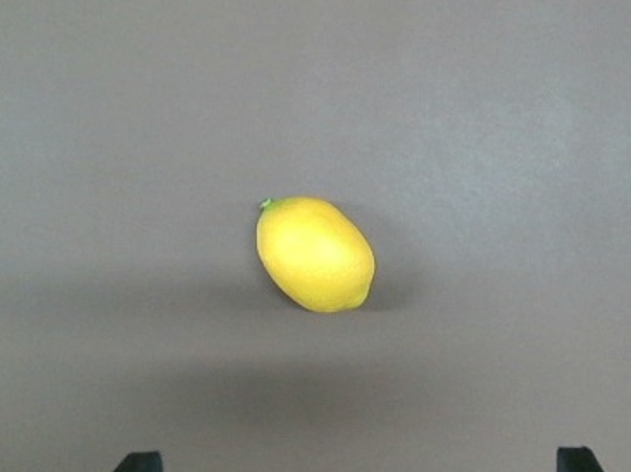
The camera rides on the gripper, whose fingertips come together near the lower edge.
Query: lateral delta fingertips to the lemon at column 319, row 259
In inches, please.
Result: 1.6 inches left, roughly.
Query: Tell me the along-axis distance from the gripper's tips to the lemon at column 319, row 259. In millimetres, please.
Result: 254 millimetres forward.
